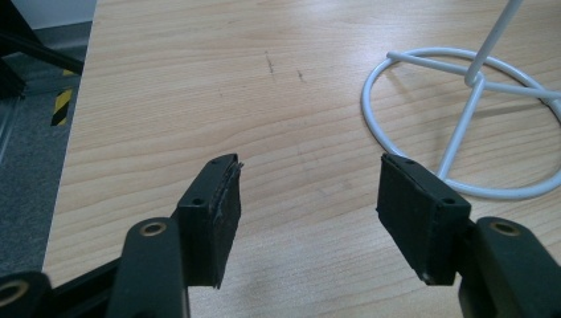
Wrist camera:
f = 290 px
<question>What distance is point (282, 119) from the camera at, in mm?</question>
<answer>201 mm</answer>
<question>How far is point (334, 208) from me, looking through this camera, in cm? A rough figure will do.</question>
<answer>16 cm</answer>
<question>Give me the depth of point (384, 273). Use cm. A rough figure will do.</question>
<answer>14 cm</answer>
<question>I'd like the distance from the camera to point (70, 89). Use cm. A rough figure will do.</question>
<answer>126 cm</answer>
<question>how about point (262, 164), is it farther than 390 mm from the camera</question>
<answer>Nope</answer>
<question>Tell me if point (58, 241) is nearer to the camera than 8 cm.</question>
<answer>Nope</answer>
